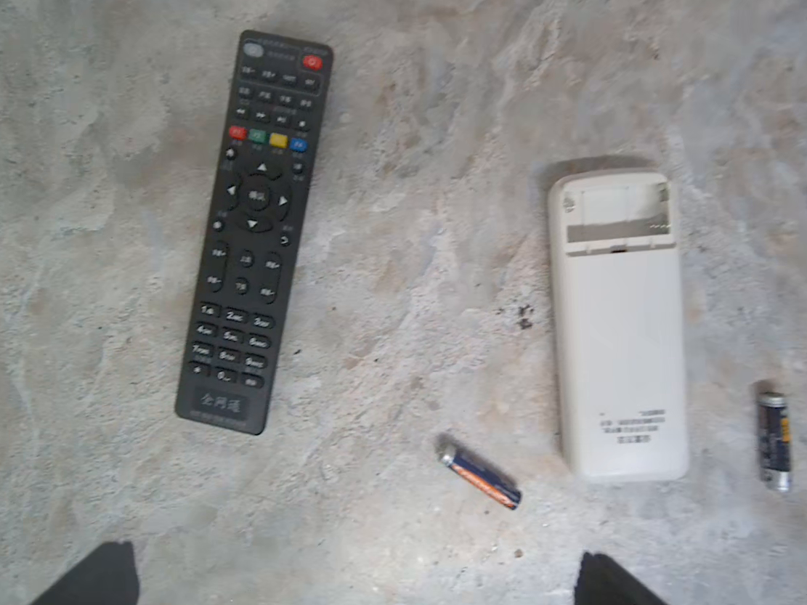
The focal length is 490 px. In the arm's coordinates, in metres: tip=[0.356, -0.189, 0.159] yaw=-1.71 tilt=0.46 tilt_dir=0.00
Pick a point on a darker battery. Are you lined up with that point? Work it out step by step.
Darker battery: pixel (774, 443)
Where the gripper would land: (371, 393)
Gap right in the image ≈ 0.189 m
Gap up in the image ≈ -0.018 m
Image right, in the arm's axes = (cos(yaw), sin(yaw)) = (cos(-1.71), sin(-1.71)) = (-0.139, -0.990)
Image up, in the arm's axes = (-sin(yaw), cos(yaw)) = (0.990, -0.139)
Move = gap right × image right + gap up × image up = 0.189 × (-0.139, -0.990) + (-0.018) × (0.990, -0.139) = (-0.044, -0.185) m
Goal = tip + move = (0.356, -0.189) + (-0.044, -0.185) = (0.312, -0.374) m
Distance to move = √((-0.044)² + (-0.185)²) = 0.190 m
Lined up (within 0.02 m)? 0.190 ≥ 0.02, so no
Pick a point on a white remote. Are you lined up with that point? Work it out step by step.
White remote: pixel (618, 345)
Where the gripper would land: (371, 393)
Gap right in the image ≈ 0.114 m
Gap up in the image ≈ 0.025 m
Image right, in the arm's axes = (cos(yaw), sin(yaw)) = (cos(-1.71), sin(-1.71)) = (-0.139, -0.990)
Image up, in the arm's axes = (-sin(yaw), cos(yaw)) = (0.990, -0.139)
Move = gap right × image right + gap up × image up = 0.114 × (-0.139, -0.990) + 0.025 × (0.990, -0.139) = (0.009, -0.116) m
Goal = tip + move = (0.356, -0.189) + (0.009, -0.116) = (0.365, -0.305) m
Distance to move = √(0.009² + (-0.116)²) = 0.116 m
Lined up (within 0.02 m)? 0.116 ≥ 0.02, so no
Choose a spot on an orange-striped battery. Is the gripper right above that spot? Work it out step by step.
Orange-striped battery: pixel (480, 476)
Where the gripper would land: (371, 393)
Gap right in the image ≈ 0.052 m
Gap up in the image ≈ -0.035 m
Image right, in the arm's axes = (cos(yaw), sin(yaw)) = (cos(-1.71), sin(-1.71)) = (-0.139, -0.990)
Image up, in the arm's axes = (-sin(yaw), cos(yaw)) = (0.990, -0.139)
Move = gap right × image right + gap up × image up = 0.052 × (-0.139, -0.990) + (-0.035) × (0.990, -0.139) = (-0.042, -0.047) m
Goal = tip + move = (0.356, -0.189) + (-0.042, -0.047) = (0.314, -0.236) m
Distance to move = √((-0.042)² + (-0.047)²) = 0.063 m
Lined up (within 0.02 m)? 0.063 ≥ 0.02, so no
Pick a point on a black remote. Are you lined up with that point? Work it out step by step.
Black remote: pixel (255, 232)
Where the gripper would land: (371, 393)
Gap right in the image ≈ -0.055 m
Gap up in the image ≈ 0.074 m
Image right, in the arm's axes = (cos(yaw), sin(yaw)) = (cos(-1.71), sin(-1.71)) = (-0.139, -0.990)
Image up, in the arm's axes = (-sin(yaw), cos(yaw)) = (0.990, -0.139)
Move = gap right × image right + gap up × image up = -0.055 × (-0.139, -0.990) + 0.074 × (0.990, -0.139) = (0.081, 0.044) m
Goal = tip + move = (0.356, -0.189) + (0.081, 0.044) = (0.437, -0.145) m
Distance to move = √(0.081² + 0.044²) = 0.092 m
Lined up (within 0.02 m)? 0.092 ≥ 0.02, so no
